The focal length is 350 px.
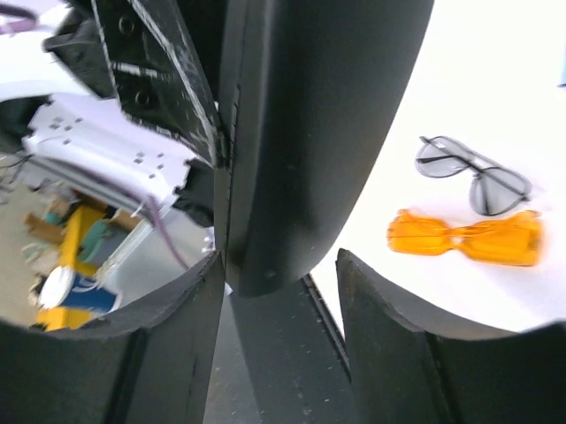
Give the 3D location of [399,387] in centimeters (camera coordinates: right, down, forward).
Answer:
(2.4, 3.6, 7.2)

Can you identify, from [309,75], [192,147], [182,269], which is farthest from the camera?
[182,269]

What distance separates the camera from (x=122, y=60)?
0.15m

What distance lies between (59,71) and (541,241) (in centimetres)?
43.9

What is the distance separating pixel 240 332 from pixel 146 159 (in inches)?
10.94

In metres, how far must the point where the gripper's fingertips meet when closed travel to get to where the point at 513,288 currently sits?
0.26

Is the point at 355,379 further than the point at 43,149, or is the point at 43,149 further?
the point at 43,149

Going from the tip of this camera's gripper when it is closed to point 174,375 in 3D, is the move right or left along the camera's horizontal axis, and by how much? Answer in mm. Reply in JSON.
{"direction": "left", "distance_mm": 25}

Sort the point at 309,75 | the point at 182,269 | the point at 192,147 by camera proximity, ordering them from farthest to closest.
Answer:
the point at 182,269 → the point at 192,147 → the point at 309,75

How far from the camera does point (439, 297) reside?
344 millimetres

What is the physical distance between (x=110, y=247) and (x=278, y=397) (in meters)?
2.58

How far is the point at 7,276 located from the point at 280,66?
3.22 metres

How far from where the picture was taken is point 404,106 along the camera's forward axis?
19.04 inches

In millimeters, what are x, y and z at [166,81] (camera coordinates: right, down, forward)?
(-46, -53, 134)

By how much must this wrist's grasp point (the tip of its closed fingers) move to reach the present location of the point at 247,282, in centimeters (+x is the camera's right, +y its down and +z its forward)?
(-1.5, 1.2, 0.8)

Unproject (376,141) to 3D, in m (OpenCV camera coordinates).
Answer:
(0.035, -0.028, 0.130)

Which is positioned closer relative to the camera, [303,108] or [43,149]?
[303,108]

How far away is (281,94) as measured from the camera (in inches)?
3.78

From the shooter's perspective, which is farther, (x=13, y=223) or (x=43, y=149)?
(x=13, y=223)

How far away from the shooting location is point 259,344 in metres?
0.47

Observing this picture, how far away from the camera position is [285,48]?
88 mm

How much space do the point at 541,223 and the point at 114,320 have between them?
0.36 meters

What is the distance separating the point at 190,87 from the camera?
0.372ft

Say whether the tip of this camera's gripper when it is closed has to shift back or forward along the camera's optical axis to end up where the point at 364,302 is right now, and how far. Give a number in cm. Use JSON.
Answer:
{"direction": "back", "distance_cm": 4.9}

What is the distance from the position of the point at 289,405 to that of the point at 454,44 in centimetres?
51.8

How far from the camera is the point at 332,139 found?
112mm

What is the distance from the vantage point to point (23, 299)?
254.2 centimetres
